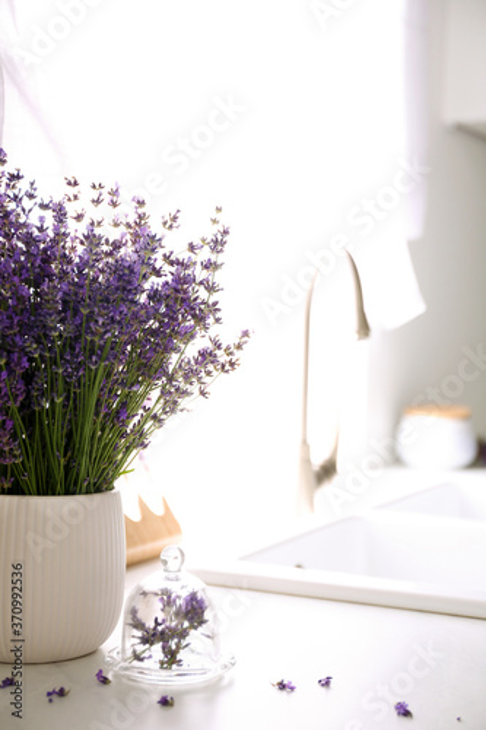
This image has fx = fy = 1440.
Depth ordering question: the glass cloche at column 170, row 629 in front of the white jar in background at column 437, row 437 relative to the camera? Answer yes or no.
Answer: Yes.
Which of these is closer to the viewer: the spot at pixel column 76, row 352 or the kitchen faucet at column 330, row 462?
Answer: The spot at pixel column 76, row 352 is in front.
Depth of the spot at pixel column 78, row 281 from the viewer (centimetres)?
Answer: About 133 centimetres.
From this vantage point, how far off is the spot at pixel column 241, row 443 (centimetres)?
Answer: Looks like 210 centimetres.
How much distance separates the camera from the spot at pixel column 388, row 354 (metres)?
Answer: Around 2.64 metres.
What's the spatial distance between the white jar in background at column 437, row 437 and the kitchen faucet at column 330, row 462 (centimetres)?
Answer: That's roughly 66 centimetres.
